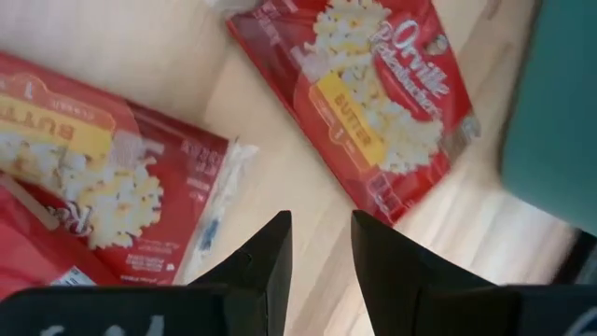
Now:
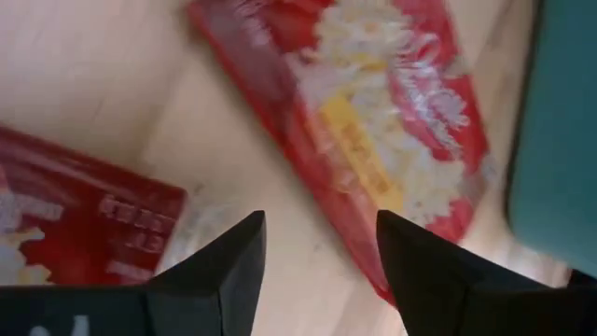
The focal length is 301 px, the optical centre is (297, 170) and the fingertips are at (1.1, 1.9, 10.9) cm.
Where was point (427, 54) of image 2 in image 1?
[407, 37]
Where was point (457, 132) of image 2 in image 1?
[436, 98]
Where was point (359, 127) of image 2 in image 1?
[348, 96]
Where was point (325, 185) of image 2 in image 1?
[322, 137]
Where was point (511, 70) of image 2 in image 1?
[511, 39]
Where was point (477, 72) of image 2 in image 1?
[465, 45]
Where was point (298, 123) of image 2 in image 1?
[302, 95]
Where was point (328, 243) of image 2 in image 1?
[329, 180]
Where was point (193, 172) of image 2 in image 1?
[234, 127]
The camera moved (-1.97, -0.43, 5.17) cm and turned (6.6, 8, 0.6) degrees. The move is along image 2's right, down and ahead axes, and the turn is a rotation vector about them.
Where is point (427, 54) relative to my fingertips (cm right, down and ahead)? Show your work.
Match in image 1: (407, 37)
Lens distortion: small
Without the rotation = (407, 37) rotated by (-6.6, -8, -0.6) degrees = (357, 80)
Shift in x = 357 - 427 = -70 px
Pixels from centre = 357 - 297 = 60 px
Depth = (focal length * move right - pixels from centre * move ahead) / shift = (301 * (-1.97) - 60 * 5.17) / (-70) = (-592.97 - 310.2) / (-70) = -903.17 / (-70) = 12.9 cm
Right of the camera = (x - centre x) * depth / focal length = (427 - 297) * 12.9 / 301 = 5.6 cm
Down from the camera = (y - centre y) * depth / focal length = (54 - 170) * 12.9 / 301 = -5.0 cm
Offset = (right, down, depth) - fingertips = (5.6, -5.0, 12.9) - (1.1, 1.9, 10.9) = (4.5, -6.9, 2.0) cm
Is that point where the fingertips would close? no
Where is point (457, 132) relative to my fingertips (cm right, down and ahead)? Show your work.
Match in image 1: (436, 98)
Lens distortion: small
Without the rotation = (436, 98) rotated by (-6.6, -8, -0.6) degrees = (385, 135)
Shift in x = 385 - 457 = -72 px
Pixels from centre = 385 - 297 = 88 px
Depth = (focal length * move right - pixels from centre * move ahead) / shift = (301 * (-1.97) - 88 * 5.17) / (-72) = (-592.97 - 454.96) / (-72) = -1047.93 / (-72) = 14.6 cm
Right of the camera = (x - centre x) * depth / focal length = (457 - 297) * 14.6 / 301 = 7.8 cm
Down from the camera = (y - centre y) * depth / focal length = (132 - 170) * 14.6 / 301 = -1.8 cm
Offset = (right, down, depth) - fingertips = (7.8, -1.8, 14.6) - (1.1, 1.9, 10.9) = (6.7, -3.7, 3.7) cm
Is that point where the fingertips would close? no
